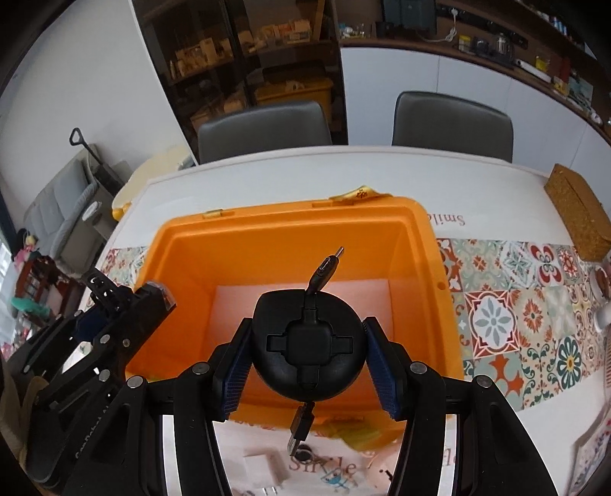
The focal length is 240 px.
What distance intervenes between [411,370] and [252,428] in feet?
0.851

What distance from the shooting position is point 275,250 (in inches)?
10.27

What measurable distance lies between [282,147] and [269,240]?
421 millimetres

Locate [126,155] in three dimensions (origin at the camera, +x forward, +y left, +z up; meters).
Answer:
(1.360, 1.509, 0.888)

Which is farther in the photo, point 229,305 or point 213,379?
point 229,305

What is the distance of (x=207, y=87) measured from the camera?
88.6cm

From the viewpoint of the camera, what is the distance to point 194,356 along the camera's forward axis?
0.871ft

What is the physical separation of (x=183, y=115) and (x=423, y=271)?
133.1cm

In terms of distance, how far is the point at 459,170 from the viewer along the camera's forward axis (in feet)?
1.444

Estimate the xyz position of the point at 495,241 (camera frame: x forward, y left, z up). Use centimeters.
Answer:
(32.6, -33.6, 3.9)

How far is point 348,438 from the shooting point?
10.2 centimetres

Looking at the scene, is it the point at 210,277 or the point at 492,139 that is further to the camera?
the point at 492,139

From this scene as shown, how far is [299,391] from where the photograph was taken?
0.089 meters

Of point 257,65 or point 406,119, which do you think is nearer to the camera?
point 406,119

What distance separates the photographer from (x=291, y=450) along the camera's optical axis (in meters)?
0.097

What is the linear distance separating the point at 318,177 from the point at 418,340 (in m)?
0.393

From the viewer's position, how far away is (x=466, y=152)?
48.5cm

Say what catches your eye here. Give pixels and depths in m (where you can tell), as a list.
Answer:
- open orange bin (420, 237): 0.185 m
- round black cable hub (309, 351)
- woven box (577, 218)
- tiled patterned runner (535, 305)
